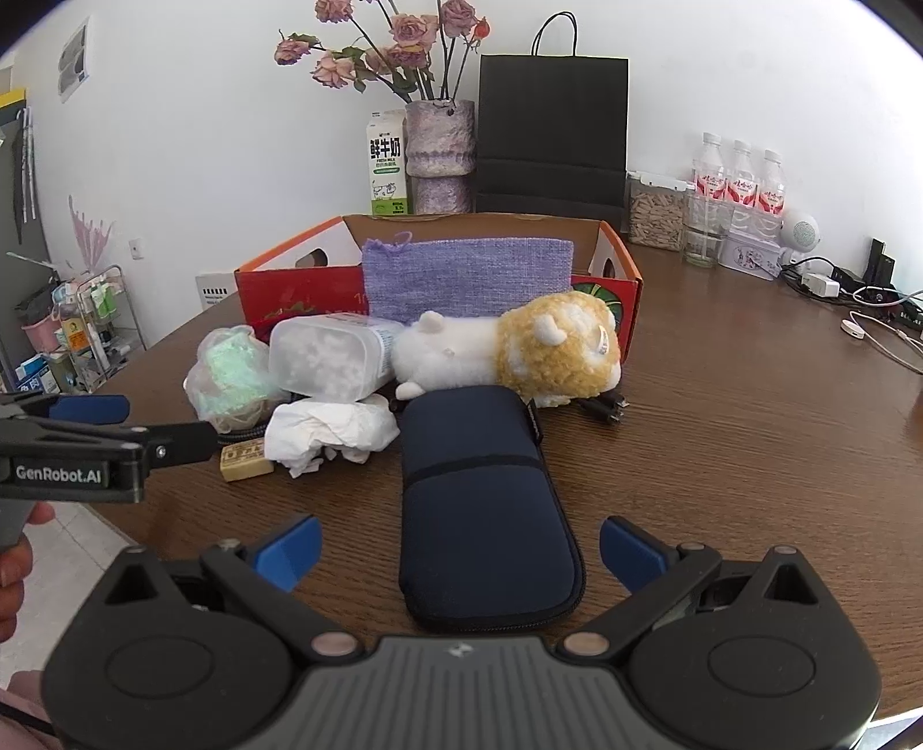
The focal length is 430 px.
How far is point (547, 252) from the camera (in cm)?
25.1
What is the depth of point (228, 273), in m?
1.112
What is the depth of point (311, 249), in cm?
42.5
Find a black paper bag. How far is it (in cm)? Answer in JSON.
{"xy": [552, 118], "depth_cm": 56.5}
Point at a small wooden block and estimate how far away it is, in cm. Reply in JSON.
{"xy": [241, 459], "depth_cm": 22.3}
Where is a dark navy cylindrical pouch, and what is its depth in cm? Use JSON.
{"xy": [488, 545], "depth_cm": 16.0}
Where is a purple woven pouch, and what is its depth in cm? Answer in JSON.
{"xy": [450, 277], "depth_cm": 27.2}
